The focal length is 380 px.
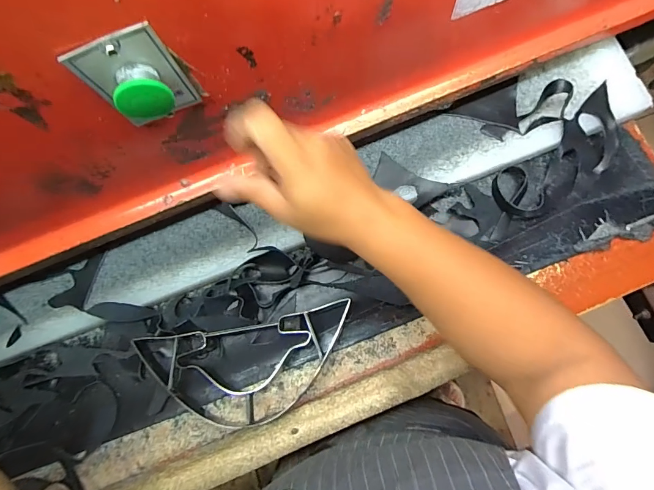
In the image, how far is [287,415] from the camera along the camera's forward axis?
451 mm

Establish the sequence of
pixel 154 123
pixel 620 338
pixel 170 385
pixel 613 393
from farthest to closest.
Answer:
pixel 620 338 → pixel 170 385 → pixel 154 123 → pixel 613 393

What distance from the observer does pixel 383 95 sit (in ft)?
1.53

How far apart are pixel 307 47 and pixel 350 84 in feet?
0.31

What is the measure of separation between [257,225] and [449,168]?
0.27m

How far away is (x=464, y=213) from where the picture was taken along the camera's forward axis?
0.52 metres

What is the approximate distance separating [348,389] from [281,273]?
16.8 centimetres

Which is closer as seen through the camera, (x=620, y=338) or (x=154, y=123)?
(x=154, y=123)

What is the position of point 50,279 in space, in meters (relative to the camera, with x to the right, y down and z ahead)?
(-0.340, 0.043, 0.495)

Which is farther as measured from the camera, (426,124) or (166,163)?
(426,124)

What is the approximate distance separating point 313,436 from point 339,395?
0.170ft

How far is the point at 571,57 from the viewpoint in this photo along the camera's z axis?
0.52 m

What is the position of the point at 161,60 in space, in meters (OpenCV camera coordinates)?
(-0.119, -0.134, 0.285)

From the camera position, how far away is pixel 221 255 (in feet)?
1.64

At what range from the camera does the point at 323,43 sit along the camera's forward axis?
329 millimetres

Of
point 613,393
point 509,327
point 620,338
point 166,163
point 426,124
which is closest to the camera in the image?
point 613,393

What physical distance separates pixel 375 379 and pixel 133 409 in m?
0.30

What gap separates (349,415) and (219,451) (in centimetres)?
15.4

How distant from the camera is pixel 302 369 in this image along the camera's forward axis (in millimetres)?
484

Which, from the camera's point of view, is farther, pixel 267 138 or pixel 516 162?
pixel 516 162

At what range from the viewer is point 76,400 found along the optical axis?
1.611 feet

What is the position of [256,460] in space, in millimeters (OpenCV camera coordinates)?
(-77, 241, 432)

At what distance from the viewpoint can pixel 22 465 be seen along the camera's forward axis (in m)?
0.46
